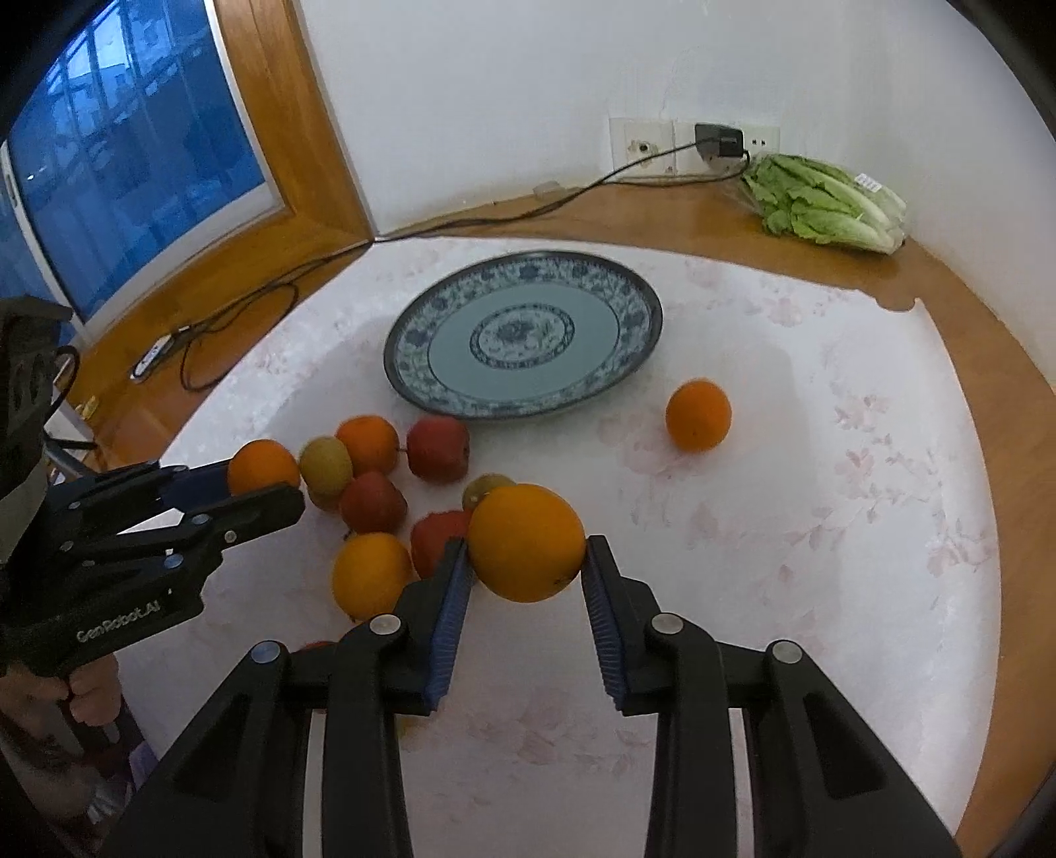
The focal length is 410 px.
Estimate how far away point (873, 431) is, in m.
0.166
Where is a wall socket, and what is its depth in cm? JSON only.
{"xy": [761, 140], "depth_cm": 39.3}
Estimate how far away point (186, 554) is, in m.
0.094
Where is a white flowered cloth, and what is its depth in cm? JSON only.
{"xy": [825, 502], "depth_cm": 15.3}
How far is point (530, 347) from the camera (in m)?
0.246
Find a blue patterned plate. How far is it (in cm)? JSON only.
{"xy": [410, 370], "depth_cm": 24.2}
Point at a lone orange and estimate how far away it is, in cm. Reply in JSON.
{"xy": [698, 414], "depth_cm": 17.1}
